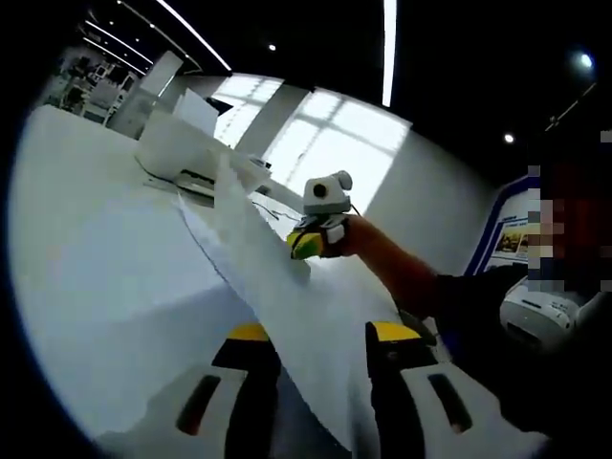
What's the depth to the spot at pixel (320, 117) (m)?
The camera is 2.810 m from the spot at pixel (320, 117).
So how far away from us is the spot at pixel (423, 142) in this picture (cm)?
Approximately 240.9 cm.
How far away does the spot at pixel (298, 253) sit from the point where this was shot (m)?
It's 0.238 m away.
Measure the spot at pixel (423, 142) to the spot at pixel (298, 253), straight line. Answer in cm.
Estimated: 292.8 cm.
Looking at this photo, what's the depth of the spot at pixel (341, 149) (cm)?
The spot at pixel (341, 149) sits about 271.8 cm away.
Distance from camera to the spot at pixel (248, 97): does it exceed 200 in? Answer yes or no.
no
